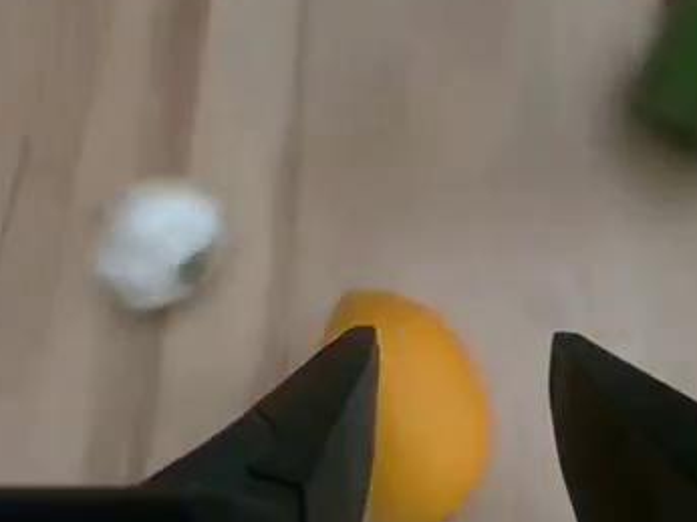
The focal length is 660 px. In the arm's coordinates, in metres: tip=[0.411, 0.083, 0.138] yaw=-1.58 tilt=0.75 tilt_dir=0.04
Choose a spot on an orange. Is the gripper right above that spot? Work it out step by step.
Orange: at (434, 404)
Spot straight below the gripper: (457, 425)
Offset right in the image ≈ -0.006 m
Offset up in the image ≈ 0.006 m
Image right, in the arm's axes = (cos(yaw), sin(yaw)) = (cos(-1.58), sin(-1.58)) = (-0.009, -1.000)
Image up, in the arm's axes = (-sin(yaw), cos(yaw)) = (1.000, -0.009)
Move = offset right × image right + offset up × image up = -0.006 × (-0.009, -1.000) + 0.006 × (1.000, -0.009) = (0.006, 0.006) m
New position = tip + move = (0.411, 0.083) + (0.006, 0.006) = (0.417, 0.089) m
Distance to move = √(0.006² + 0.006²) = 0.008 m
Lined up (within 0.02 m)? 0.008 < 0.02, so yes
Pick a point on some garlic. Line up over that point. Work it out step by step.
Garlic: at (160, 238)
Spot straight below the gripper: (457, 425)
Offset right in the image ≈ -0.101 m
Offset up in the image ≈ 0.062 m
Image right, in the arm's axes = (cos(yaw), sin(yaw)) = (cos(-1.58), sin(-1.58)) = (-0.009, -1.000)
Image up, in the arm's axes = (-sin(yaw), cos(yaw)) = (1.000, -0.009)
Move = offset right × image right + offset up × image up = -0.101 × (-0.009, -1.000) + 0.062 × (1.000, -0.009) = (0.063, 0.100) m
New position = tip + move = (0.411, 0.083) + (0.063, 0.100) = (0.474, 0.183) m
Distance to move = √(0.063² + 0.100²) = 0.118 m
Already lined up (within 0.02 m)? 0.118 ≥ 0.02, so no
